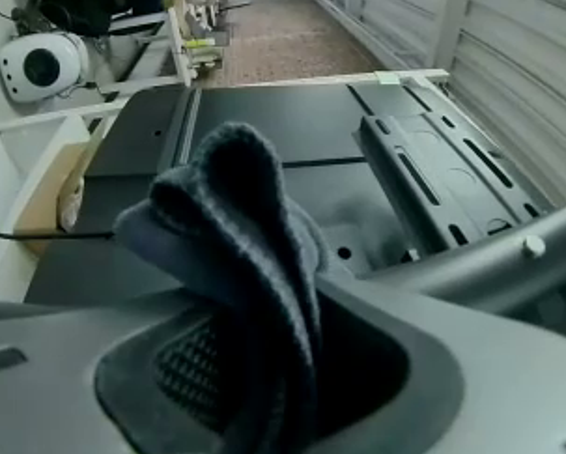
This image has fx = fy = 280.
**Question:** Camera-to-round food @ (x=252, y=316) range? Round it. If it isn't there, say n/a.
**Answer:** n/a

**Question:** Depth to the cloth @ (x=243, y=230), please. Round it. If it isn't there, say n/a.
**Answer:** Close to 0.08m.

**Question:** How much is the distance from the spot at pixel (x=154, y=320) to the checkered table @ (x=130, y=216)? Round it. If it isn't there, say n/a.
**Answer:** n/a

